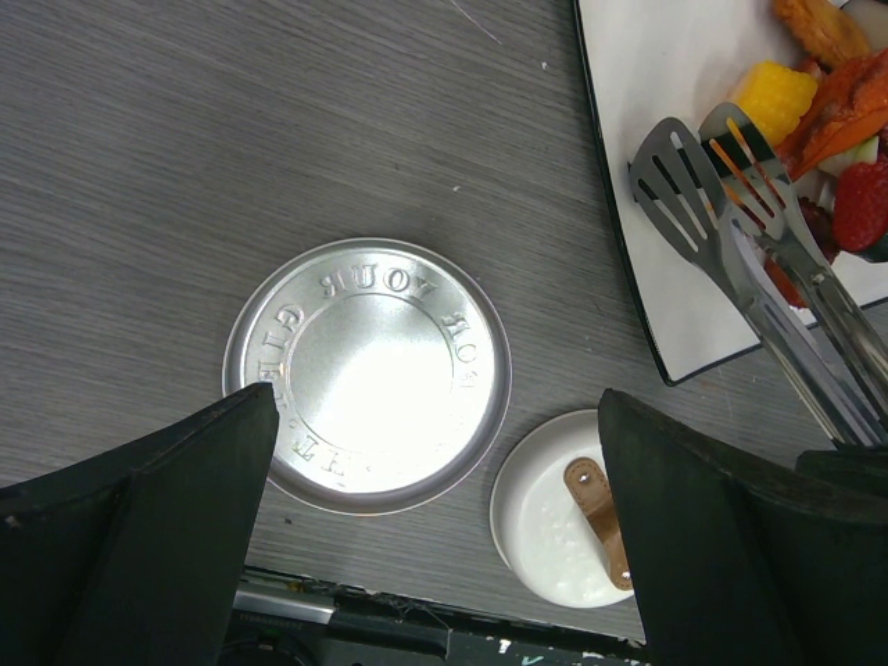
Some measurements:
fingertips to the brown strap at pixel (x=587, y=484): 15.7 centimetres.
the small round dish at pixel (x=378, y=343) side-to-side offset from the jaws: Left by 3.1 centimetres.
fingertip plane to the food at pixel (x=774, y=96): 15.6 centimetres.
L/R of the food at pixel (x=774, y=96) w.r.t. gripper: Right.
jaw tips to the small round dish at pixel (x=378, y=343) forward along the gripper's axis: 8.8 centimetres.
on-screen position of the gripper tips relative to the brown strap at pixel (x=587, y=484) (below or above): Above.
